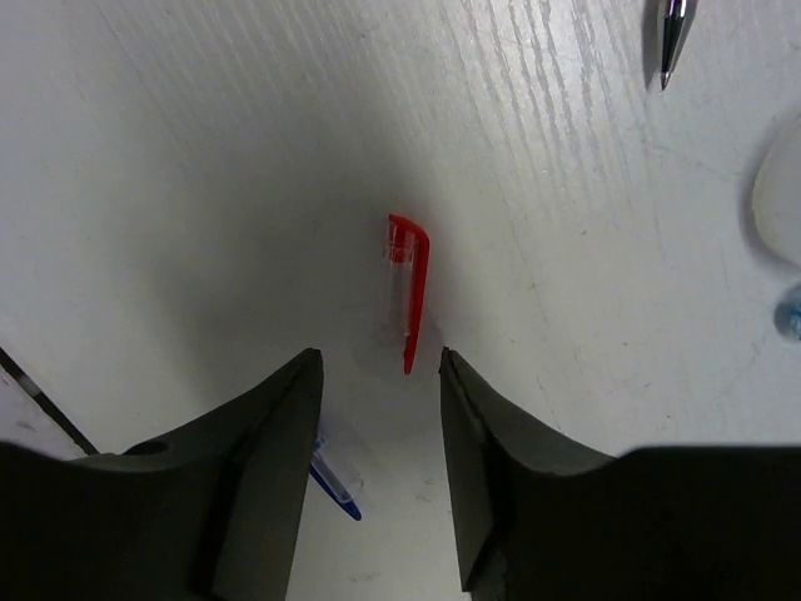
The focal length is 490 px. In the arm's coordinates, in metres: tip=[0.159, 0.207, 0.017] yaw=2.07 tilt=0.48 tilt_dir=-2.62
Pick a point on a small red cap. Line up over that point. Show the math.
Small red cap: at (417, 288)
Spot straight below the gripper: (381, 349)
Error right in the image: about 0.011 m
Error up in the image: about 0.022 m
Image right, in the arm's axes = (cos(yaw), sin(yaw)) = (cos(2.07), sin(2.07)) = (-0.479, 0.878)
Image up, in the arm's axes = (-sin(yaw), cos(yaw)) = (-0.878, -0.479)
Move = error right * image right + error up * image up = 0.011 * (-0.479, 0.878) + 0.022 * (-0.878, -0.479) = (-0.025, -0.001) m
Goal = tip + move = (0.159, 0.207) + (-0.025, -0.001) = (0.134, 0.206) m
Distance to move = sqrt((-0.025)^2 + (-0.001)^2) = 0.025 m
Already lined up (within 0.02 m)? 0.025 >= 0.02, so no
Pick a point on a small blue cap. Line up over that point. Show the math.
Small blue cap: at (336, 482)
Spot straight below the gripper: (381, 349)
Error right in the image: about -0.017 m
Error up in the image: about -0.057 m
Image right, in the arm's axes = (cos(yaw), sin(yaw)) = (cos(2.07), sin(2.07)) = (-0.479, 0.878)
Image up, in the arm's axes = (-sin(yaw), cos(yaw)) = (-0.878, -0.479)
Move = error right * image right + error up * image up = -0.017 * (-0.479, 0.878) + (-0.057) * (-0.878, -0.479) = (0.058, 0.012) m
Goal = tip + move = (0.159, 0.207) + (0.058, 0.012) = (0.217, 0.219) m
Distance to move = sqrt(0.058^2 + 0.012^2) = 0.059 m
Already lined up (within 0.02 m)? 0.059 >= 0.02, so no
